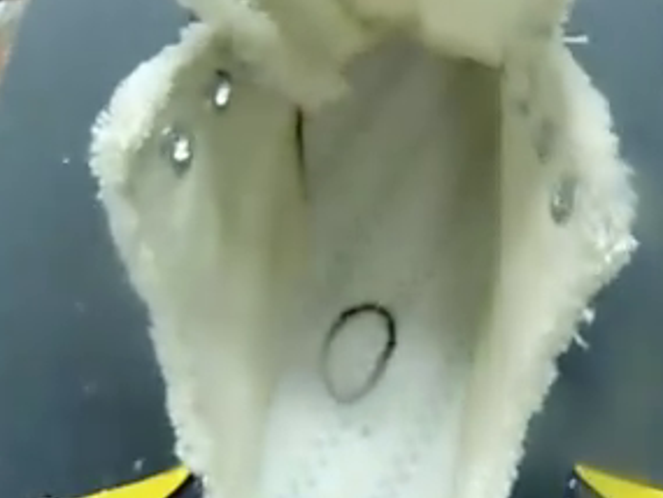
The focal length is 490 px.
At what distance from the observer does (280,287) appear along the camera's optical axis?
0.495ft

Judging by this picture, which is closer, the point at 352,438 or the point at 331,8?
the point at 331,8

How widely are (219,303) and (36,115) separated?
0.574 feet

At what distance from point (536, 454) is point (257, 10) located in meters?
0.158

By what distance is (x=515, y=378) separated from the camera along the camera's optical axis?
90 millimetres

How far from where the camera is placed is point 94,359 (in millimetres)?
167

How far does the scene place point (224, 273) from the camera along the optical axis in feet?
0.377

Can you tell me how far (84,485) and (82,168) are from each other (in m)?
0.129

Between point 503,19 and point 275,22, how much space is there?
5.3 centimetres

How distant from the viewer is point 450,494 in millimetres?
135

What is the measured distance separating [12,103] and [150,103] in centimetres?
19.8

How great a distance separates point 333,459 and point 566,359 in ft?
0.297

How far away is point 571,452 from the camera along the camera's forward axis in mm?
149

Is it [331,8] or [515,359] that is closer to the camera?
[515,359]

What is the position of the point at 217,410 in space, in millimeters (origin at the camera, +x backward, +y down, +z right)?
(-109, 37, -27)

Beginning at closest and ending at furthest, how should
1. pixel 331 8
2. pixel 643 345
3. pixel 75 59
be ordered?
1. pixel 331 8
2. pixel 643 345
3. pixel 75 59

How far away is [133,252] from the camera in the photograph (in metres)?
0.084

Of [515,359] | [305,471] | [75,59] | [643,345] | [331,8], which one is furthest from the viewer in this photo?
[75,59]

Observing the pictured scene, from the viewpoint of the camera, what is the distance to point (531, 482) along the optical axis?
0.147 meters

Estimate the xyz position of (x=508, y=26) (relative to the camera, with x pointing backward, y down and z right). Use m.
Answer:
(-0.106, -0.055, 0.041)

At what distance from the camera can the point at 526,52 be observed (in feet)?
0.344

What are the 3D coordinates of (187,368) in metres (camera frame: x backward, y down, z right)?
(-0.098, 0.024, -0.031)

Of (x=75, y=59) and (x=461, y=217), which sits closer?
(x=461, y=217)
